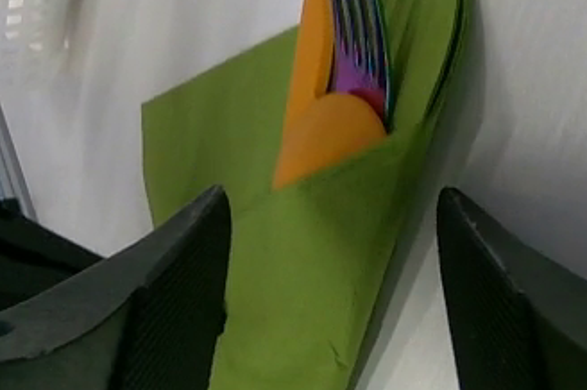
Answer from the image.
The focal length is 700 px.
- In a straight line, how far is the limp olive-green paper napkin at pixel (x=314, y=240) from the fingertips in meters? Tell me briefly.
- approx 0.027 m
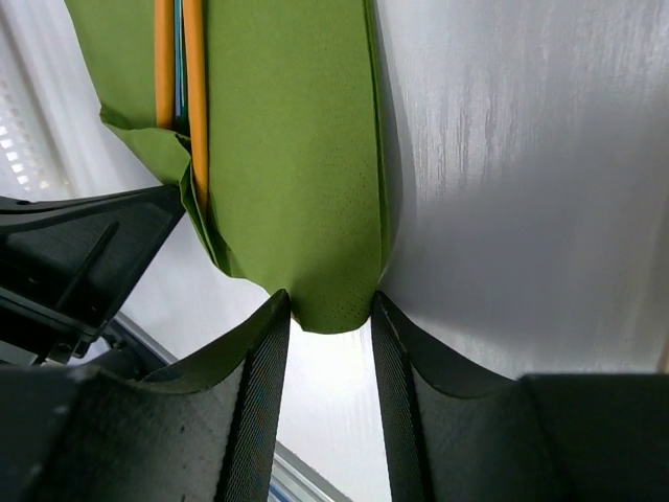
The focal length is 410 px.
- In a straight line, how far is the limp olive-green paper napkin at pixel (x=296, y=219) from the fingertips in meters? Tell me briefly.
- approx 0.033 m
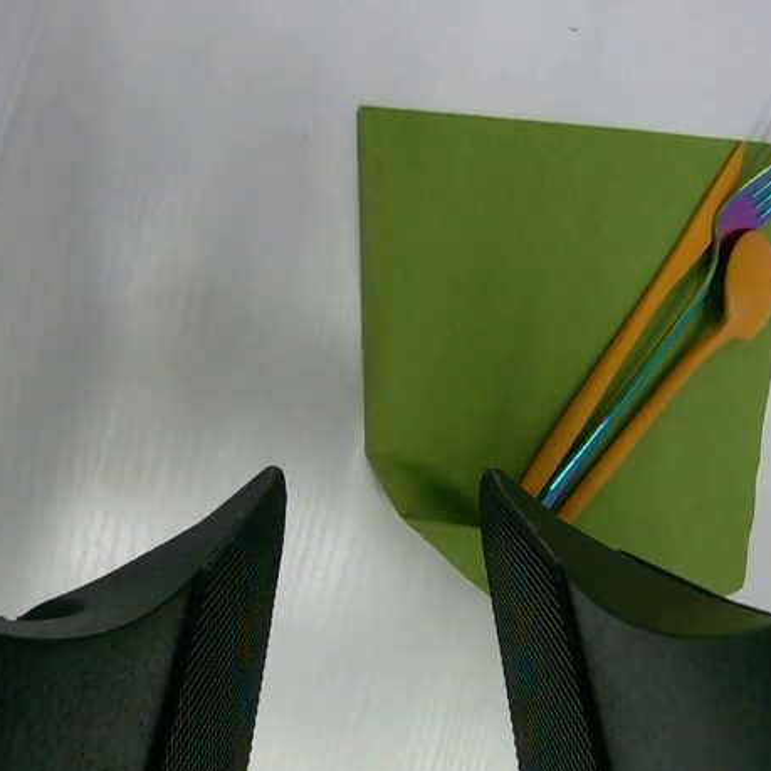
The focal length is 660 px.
- In a straight line, how far is the orange spoon at pixel (x=753, y=272) from the fingertips in meters? Tell me briefly.
- approx 0.203 m
